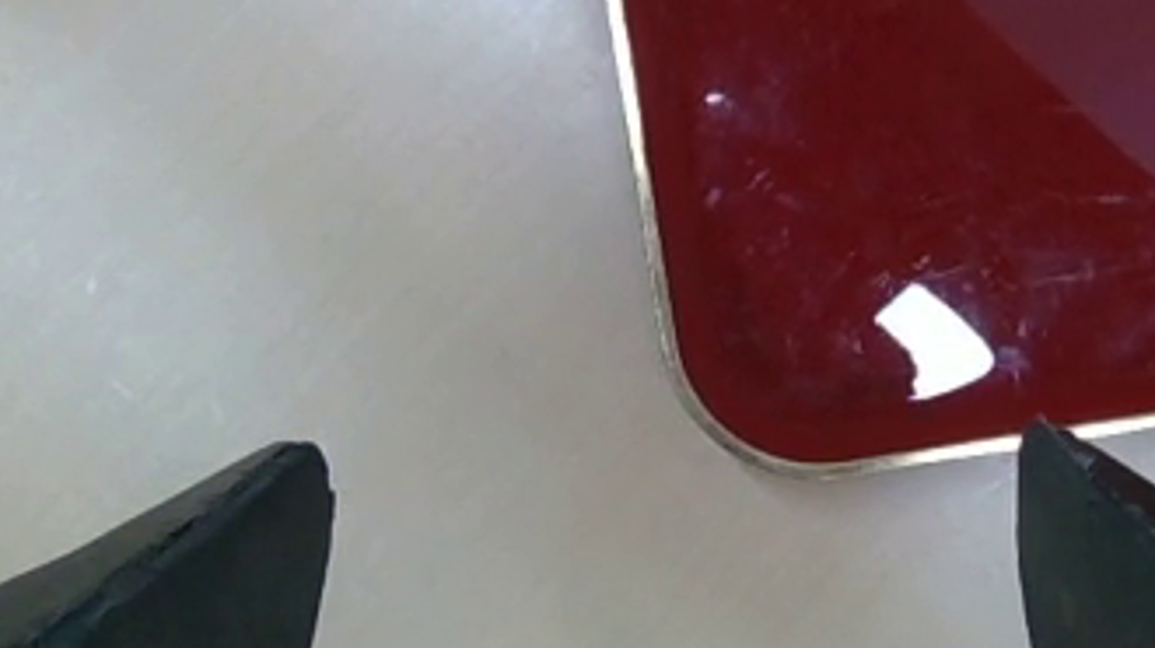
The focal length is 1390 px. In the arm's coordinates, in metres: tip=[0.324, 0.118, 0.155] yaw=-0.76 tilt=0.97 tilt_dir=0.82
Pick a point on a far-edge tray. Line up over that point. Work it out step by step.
Far-edge tray: pixel (1058, 180)
Where the gripper would land: (706, 447)
Gap right in the image ≈ 0.071 m
Gap up in the image ≈ 0.051 m
Image right, in the arm's axes = (cos(yaw), sin(yaw)) = (cos(-0.76), sin(-0.76)) = (0.725, -0.689)
Image up, in the arm's axes = (-sin(yaw), cos(yaw)) = (0.689, 0.725)
Move = gap right × image right + gap up × image up = 0.071 × (0.725, -0.689) + 0.051 × (0.689, 0.725) = (0.087, -0.012) m
Target = tip + move = (0.324, 0.118) + (0.087, -0.012) = (0.411, 0.106) m
Length of the move = √(0.087² + (-0.012)²) = 0.088 m
Lined up to begin with (within 0.02 m)? 0.088 ≥ 0.02, so no
